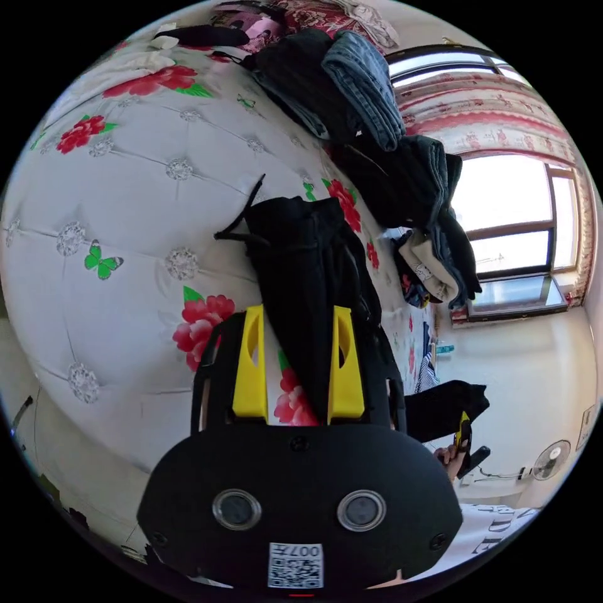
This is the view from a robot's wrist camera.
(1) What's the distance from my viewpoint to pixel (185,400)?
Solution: Roughly 0.167 metres
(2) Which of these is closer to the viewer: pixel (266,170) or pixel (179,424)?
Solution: Pixel (179,424)
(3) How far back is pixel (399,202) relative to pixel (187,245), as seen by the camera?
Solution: Roughly 0.407 metres
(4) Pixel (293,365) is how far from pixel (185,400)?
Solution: Roughly 0.176 metres
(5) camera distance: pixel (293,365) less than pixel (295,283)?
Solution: No
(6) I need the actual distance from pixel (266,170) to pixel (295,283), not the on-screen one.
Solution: Roughly 0.264 metres
